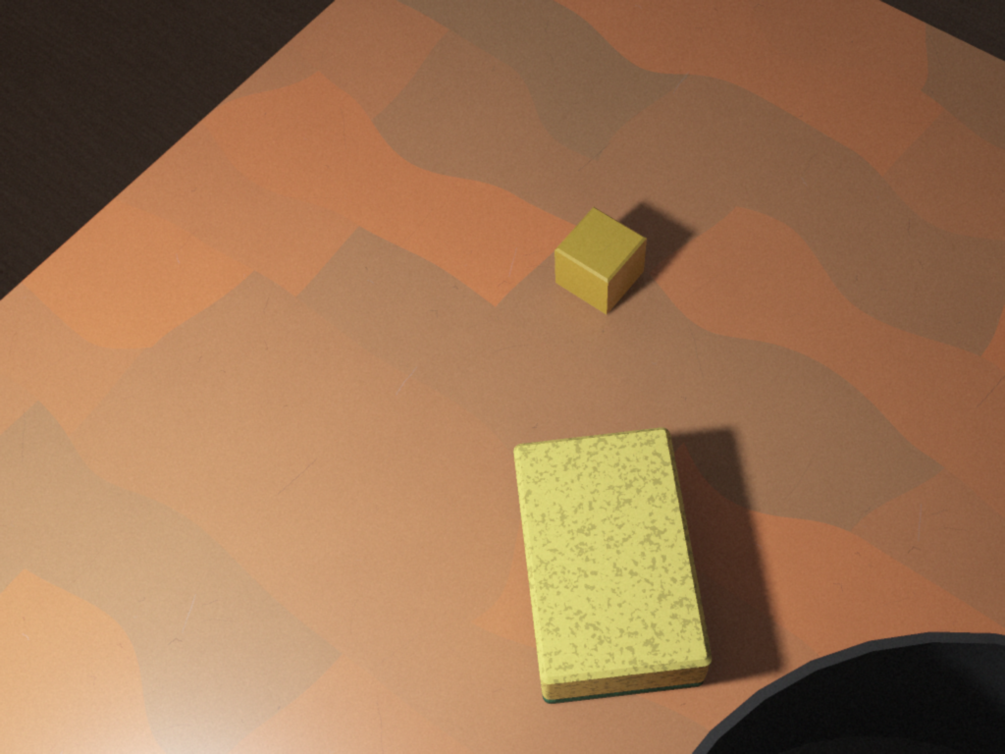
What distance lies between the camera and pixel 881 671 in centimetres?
35.8

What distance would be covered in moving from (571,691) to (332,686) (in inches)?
3.60

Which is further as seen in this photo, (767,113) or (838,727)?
(767,113)

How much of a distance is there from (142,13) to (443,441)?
150.9cm

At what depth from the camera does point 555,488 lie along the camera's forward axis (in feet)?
1.488

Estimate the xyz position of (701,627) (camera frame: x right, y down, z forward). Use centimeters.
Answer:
(7.0, 8.8, 42.6)

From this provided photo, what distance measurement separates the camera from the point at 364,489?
1.620ft

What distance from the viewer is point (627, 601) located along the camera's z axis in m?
0.432

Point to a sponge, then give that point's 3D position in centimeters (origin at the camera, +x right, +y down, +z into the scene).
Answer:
(610, 566), at (3.9, 6.8, 43.8)

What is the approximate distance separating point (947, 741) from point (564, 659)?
0.137 meters

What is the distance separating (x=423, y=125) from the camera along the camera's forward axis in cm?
58.1

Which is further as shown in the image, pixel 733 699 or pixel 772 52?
pixel 772 52

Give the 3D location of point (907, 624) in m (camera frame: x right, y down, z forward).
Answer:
(0.152, 0.093, 0.456)

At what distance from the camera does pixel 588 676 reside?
421mm

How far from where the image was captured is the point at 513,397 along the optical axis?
51.0cm

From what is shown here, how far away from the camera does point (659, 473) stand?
45.4cm

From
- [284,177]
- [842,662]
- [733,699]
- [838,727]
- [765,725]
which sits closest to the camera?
[842,662]
